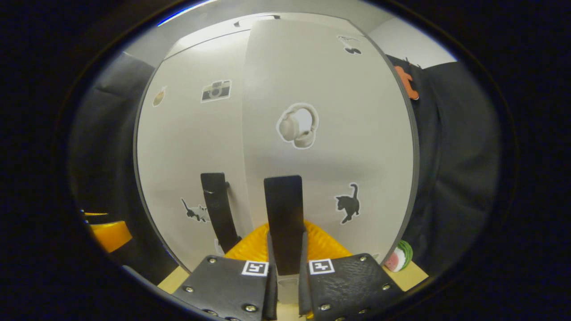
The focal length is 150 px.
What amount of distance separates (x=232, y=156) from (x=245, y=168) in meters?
0.025

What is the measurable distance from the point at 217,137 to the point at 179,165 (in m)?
0.084

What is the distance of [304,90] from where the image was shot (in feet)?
0.520

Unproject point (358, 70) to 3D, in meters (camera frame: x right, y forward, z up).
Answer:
(0.112, 0.152, 0.164)

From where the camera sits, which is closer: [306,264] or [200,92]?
[306,264]

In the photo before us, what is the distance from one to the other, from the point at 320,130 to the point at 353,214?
0.441 ft

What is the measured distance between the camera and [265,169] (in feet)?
0.550

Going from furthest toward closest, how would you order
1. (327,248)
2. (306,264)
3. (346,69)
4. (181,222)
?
(181,222) → (346,69) → (327,248) → (306,264)

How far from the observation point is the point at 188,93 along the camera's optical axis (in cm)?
16.3

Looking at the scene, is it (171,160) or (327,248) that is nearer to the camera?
(327,248)

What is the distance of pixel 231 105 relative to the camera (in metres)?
0.164

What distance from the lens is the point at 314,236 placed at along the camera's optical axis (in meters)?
0.109

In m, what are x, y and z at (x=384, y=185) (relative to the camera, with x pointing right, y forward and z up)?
(0.140, 0.166, -0.034)

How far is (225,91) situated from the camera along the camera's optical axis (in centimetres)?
16.3

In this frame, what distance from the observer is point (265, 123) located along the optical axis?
0.164 m

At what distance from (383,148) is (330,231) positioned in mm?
151

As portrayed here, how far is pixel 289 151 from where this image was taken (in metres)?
0.165
